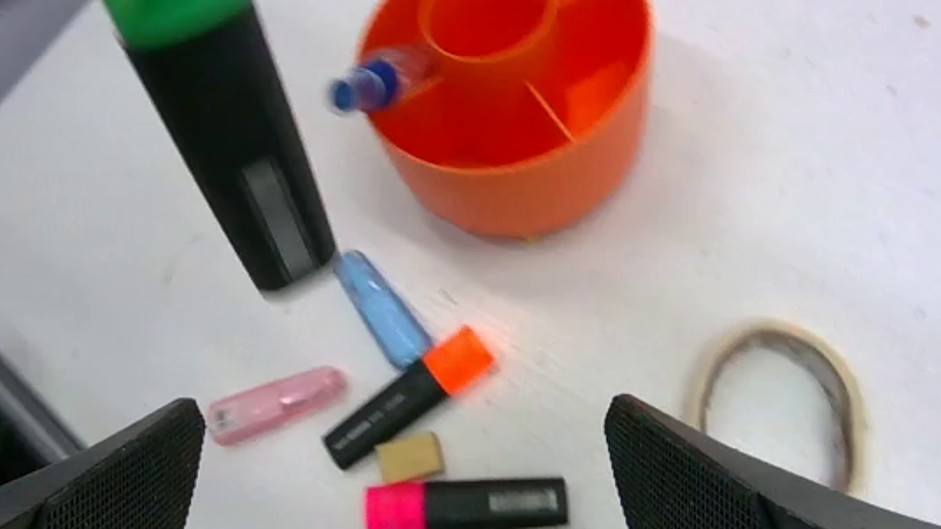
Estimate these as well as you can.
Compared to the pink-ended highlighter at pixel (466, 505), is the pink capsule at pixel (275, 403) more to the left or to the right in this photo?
Left.
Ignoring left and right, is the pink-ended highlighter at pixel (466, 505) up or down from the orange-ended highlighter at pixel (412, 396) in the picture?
Down.
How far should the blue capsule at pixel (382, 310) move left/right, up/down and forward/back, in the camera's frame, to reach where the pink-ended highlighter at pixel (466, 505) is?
Right 4cm, down 10cm and back 5cm.
